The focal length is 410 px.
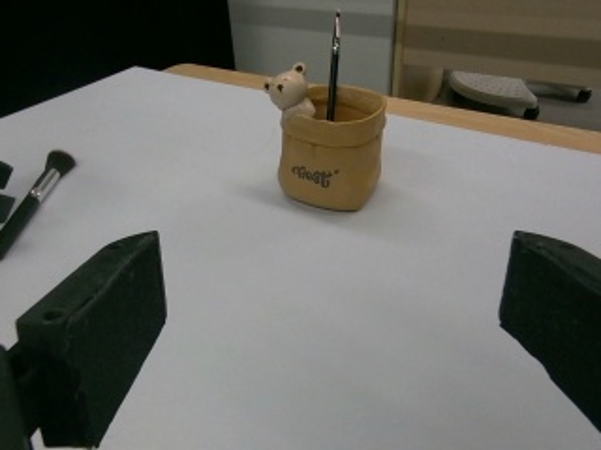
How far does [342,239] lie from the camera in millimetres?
299

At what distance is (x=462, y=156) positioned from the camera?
0.381 metres

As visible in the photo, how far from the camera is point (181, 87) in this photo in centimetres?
57.6

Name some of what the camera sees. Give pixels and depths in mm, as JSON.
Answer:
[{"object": "makeup brush", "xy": [25, 212], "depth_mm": 336}, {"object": "holder", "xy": [329, 154], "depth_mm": 291}, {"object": "thin brush", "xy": [337, 57], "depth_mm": 323}]

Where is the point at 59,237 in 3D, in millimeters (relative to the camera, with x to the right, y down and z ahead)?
(-192, 10, 320)

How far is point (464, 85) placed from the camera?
178.7 centimetres

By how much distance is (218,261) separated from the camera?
0.288m

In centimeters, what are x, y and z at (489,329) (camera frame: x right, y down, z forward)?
(10.6, 5.9, 23.0)

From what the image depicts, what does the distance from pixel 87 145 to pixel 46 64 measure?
1.079 metres

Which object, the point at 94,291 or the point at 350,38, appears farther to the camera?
the point at 350,38

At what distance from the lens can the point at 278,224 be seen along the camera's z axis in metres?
0.317

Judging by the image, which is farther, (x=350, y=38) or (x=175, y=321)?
(x=350, y=38)

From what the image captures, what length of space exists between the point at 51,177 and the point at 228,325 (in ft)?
0.848

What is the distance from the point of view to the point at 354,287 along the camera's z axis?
0.261 metres

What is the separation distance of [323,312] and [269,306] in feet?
0.111

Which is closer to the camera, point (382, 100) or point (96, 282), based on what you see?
point (96, 282)

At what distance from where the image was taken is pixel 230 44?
5.253 feet

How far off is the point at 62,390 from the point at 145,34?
1707 millimetres
